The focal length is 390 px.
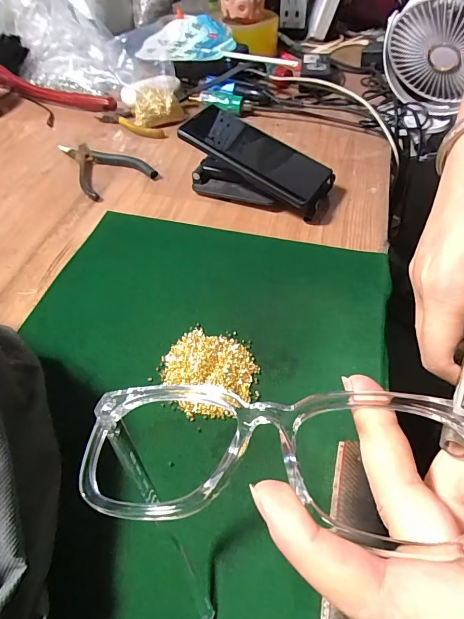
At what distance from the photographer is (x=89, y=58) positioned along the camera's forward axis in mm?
644

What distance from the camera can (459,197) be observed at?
0.156 metres

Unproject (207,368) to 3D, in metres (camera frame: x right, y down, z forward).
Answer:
(-0.019, 0.046, 0.308)

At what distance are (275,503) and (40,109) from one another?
0.703 metres

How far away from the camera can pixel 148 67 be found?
610 millimetres

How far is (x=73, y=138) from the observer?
1.775ft

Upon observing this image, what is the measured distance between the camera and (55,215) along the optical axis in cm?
45.2

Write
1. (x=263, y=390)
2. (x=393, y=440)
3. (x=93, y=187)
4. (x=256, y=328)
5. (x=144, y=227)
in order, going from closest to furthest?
(x=393, y=440)
(x=263, y=390)
(x=256, y=328)
(x=144, y=227)
(x=93, y=187)

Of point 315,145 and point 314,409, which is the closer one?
point 314,409

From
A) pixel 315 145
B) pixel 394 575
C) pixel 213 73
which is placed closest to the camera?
pixel 394 575

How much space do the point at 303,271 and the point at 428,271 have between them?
0.222 metres

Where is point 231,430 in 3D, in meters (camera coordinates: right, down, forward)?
(0.000, 0.088, 0.287)

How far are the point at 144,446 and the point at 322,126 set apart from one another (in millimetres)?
484

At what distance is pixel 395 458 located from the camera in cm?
12.5

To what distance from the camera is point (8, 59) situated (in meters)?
0.643

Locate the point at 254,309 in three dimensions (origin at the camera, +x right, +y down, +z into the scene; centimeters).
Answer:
(2.0, 0.0, 35.8)

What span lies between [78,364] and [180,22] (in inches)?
24.33

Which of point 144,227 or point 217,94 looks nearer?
point 144,227

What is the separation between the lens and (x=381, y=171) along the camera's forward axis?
0.482 m

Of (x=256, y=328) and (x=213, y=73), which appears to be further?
(x=213, y=73)

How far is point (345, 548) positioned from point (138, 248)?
36.5 centimetres

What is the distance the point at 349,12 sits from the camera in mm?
715
